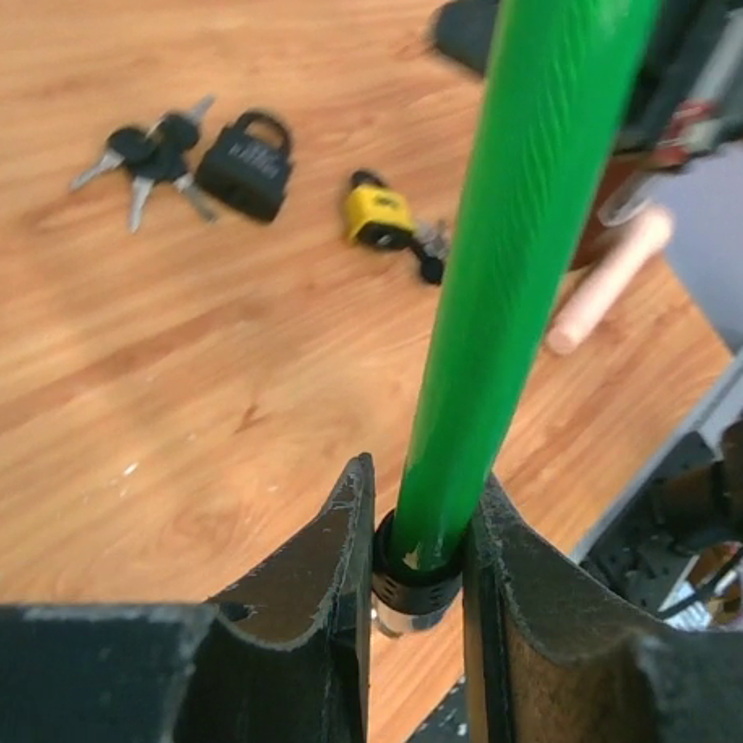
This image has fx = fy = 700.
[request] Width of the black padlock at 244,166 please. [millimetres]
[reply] I'd estimate 50 mm.
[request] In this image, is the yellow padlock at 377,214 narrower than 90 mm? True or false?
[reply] True
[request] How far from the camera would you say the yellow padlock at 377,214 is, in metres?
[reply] Approximately 0.499 m.
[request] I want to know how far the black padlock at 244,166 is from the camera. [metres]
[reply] Maybe 0.452 m.
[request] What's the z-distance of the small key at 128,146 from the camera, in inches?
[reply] Roughly 16.8 in from the viewpoint.
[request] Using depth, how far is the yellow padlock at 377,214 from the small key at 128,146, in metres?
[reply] Somewhere around 0.165 m.
